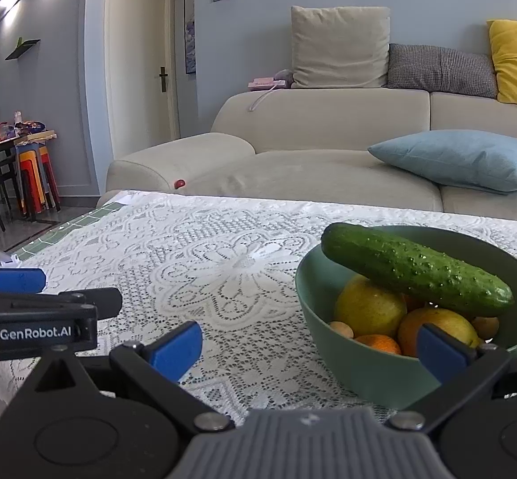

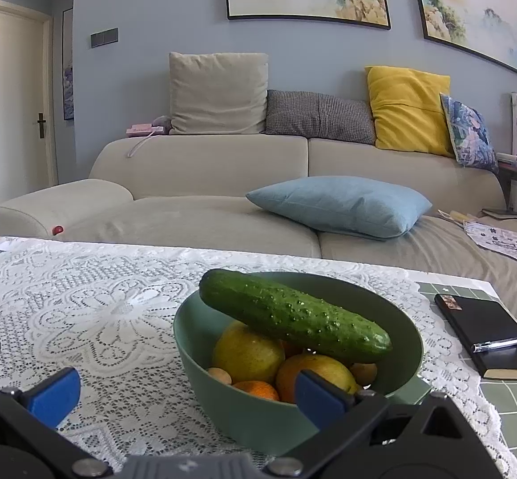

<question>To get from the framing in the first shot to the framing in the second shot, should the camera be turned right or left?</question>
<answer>Right</answer>
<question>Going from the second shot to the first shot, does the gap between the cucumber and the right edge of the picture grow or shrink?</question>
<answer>Shrink</answer>
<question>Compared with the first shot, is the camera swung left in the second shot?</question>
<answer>No</answer>
